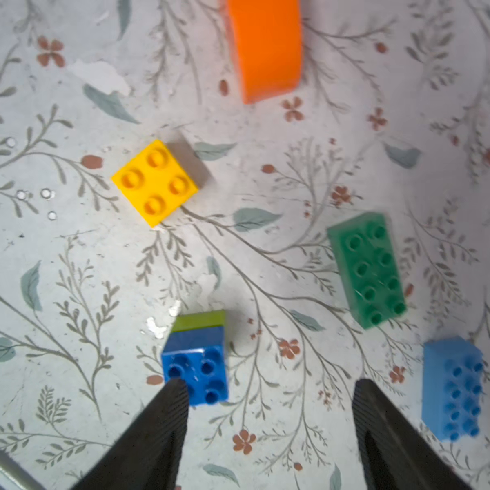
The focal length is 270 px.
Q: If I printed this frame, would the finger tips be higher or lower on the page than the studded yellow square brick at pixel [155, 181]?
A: Lower.
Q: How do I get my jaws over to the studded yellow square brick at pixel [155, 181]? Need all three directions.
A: Left by 6.2 cm, up by 4.9 cm, forward by 8.0 cm.
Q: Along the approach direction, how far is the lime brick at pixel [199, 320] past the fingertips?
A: Approximately 6.8 cm.
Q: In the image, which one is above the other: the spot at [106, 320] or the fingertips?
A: The spot at [106, 320].
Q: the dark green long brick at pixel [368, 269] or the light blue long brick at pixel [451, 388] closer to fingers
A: The dark green long brick.
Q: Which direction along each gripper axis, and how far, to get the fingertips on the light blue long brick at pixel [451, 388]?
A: Right by 12.6 cm, down by 8.5 cm, forward by 6.7 cm.
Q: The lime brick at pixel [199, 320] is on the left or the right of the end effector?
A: Left.
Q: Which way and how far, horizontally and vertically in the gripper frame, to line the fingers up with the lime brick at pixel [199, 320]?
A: Left by 4.4 cm, down by 2.9 cm.
